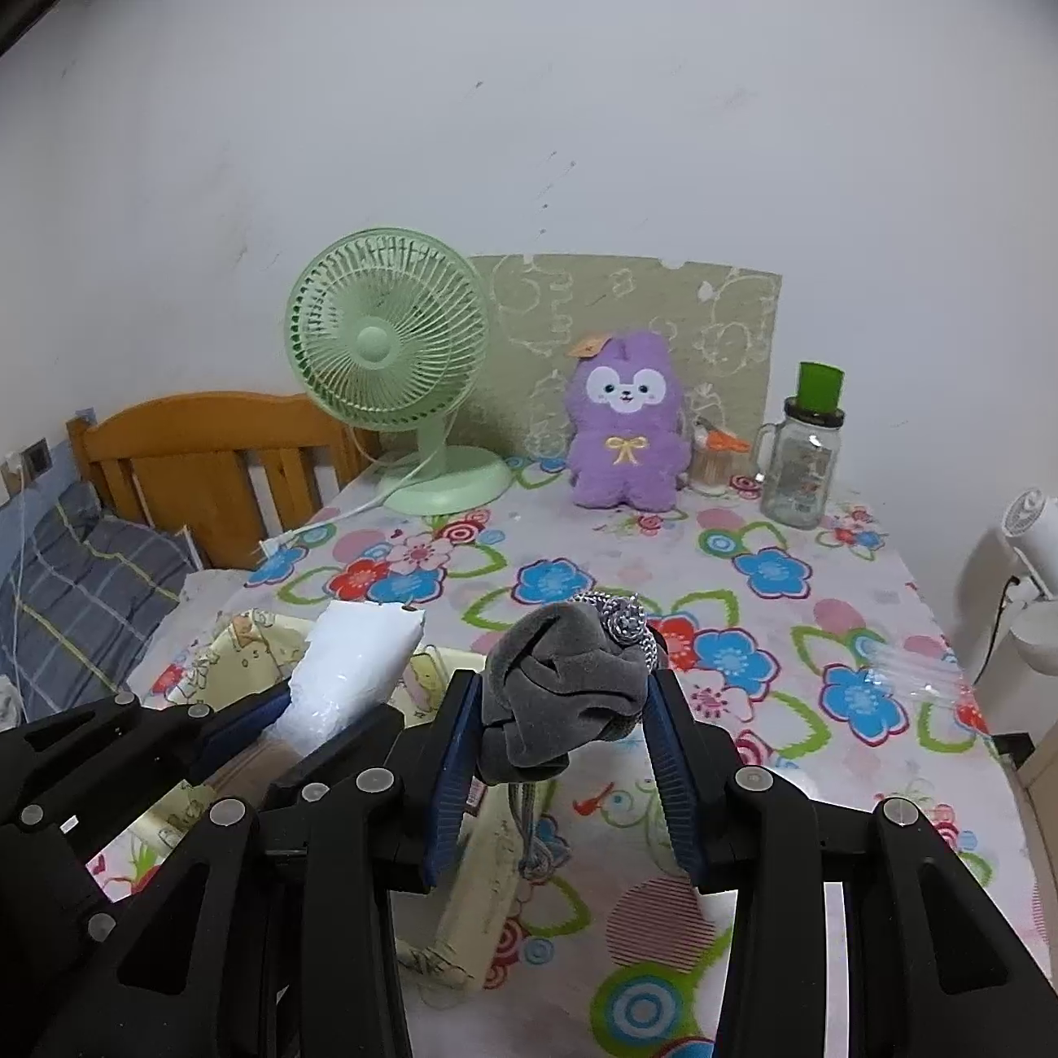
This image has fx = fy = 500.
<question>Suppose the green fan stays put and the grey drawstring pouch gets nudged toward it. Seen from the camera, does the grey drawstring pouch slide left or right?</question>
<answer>left</answer>
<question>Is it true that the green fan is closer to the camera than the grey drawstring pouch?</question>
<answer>no</answer>
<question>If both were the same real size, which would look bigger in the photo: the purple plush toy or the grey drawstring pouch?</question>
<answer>the grey drawstring pouch</answer>
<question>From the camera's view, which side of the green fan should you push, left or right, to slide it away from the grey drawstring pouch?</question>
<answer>right</answer>
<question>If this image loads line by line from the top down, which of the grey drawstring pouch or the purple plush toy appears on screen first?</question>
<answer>the purple plush toy</answer>
